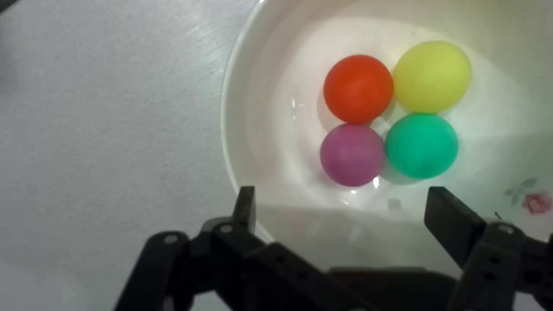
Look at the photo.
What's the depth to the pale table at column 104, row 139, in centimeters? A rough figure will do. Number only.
26
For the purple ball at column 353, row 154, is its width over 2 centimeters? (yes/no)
yes
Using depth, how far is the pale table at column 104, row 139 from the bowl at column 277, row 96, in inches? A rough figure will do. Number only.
6
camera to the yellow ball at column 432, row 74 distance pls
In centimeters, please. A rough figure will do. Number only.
17
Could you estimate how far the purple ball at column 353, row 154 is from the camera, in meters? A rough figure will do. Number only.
0.18
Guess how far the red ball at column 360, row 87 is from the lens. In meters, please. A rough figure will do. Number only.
0.17
